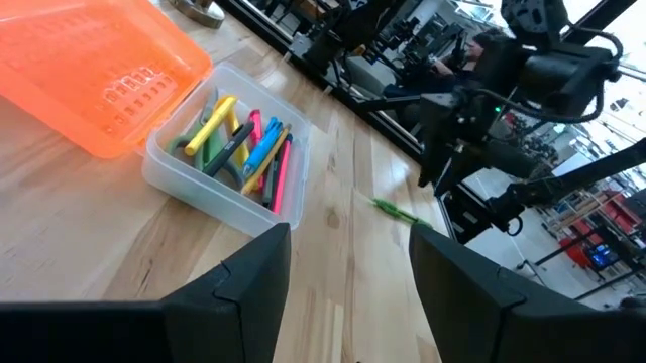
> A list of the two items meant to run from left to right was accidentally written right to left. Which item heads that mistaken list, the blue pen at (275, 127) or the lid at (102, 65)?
The blue pen
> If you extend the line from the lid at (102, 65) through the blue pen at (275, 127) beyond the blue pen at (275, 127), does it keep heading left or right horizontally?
Right
